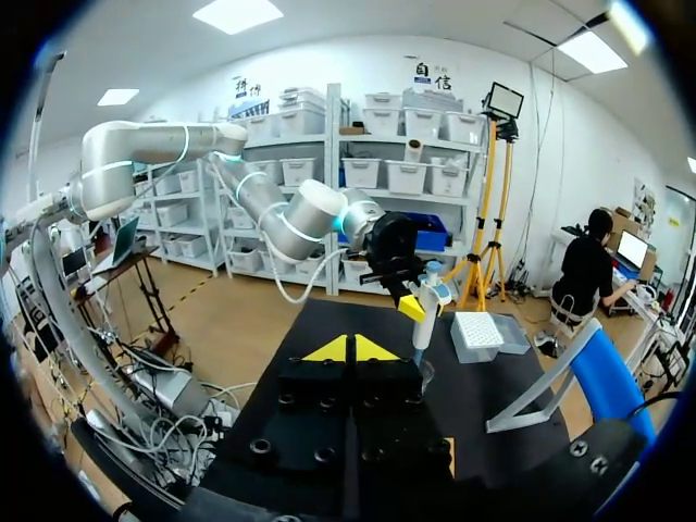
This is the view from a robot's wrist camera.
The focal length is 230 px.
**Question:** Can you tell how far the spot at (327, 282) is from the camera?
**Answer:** Close to 204.8 centimeters.

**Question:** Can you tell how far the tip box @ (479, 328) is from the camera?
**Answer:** Close to 48.0 centimeters.

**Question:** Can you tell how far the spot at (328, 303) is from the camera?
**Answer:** Close to 69.3 centimeters.

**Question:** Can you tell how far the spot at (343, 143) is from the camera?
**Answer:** Close to 175.3 centimeters.

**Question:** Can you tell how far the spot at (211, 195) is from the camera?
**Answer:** Close to 244.8 centimeters.

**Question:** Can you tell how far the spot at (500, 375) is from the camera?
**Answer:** Close to 40.1 centimeters.

